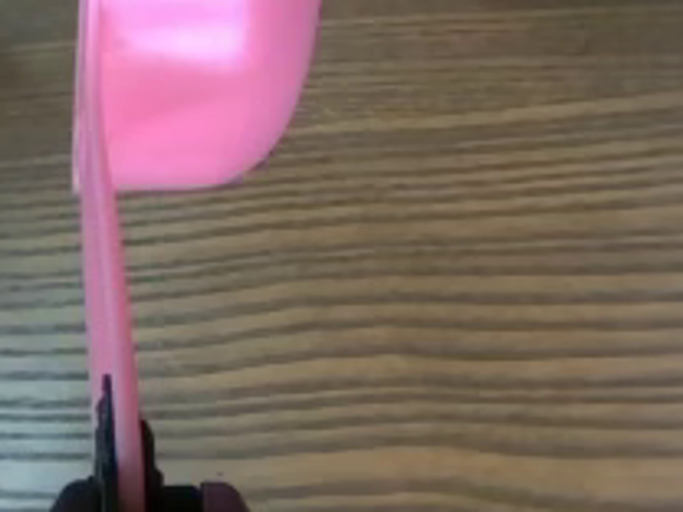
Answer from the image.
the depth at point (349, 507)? Somewhere near 0.349 metres.
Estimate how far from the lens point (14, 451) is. The camera is 0.357 metres from point (14, 451).
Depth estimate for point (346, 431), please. Close to 0.340 metres.
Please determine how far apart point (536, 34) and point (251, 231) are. Around 0.099 metres.
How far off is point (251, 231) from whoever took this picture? I'd estimate 0.321 metres.
